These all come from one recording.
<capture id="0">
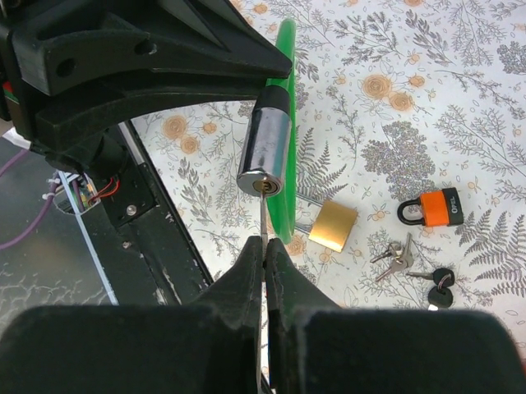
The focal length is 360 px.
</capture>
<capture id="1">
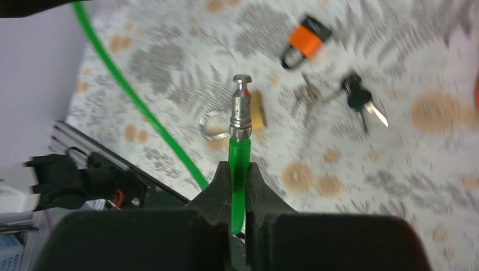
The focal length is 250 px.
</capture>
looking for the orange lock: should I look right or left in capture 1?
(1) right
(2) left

(1)

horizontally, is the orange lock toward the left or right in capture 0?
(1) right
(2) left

(1)

